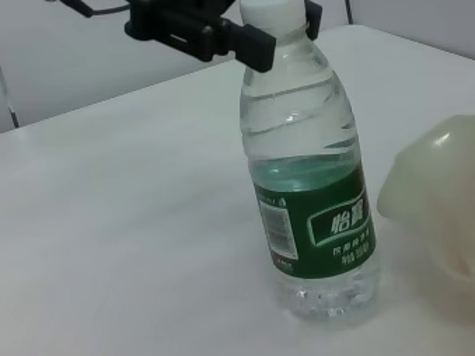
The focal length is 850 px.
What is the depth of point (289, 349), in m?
0.463
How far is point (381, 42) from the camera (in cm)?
92.5
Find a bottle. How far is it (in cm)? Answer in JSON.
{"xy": [299, 129], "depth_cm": 45.4}
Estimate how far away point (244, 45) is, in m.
0.426
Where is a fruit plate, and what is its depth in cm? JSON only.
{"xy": [439, 188], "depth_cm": 52.2}
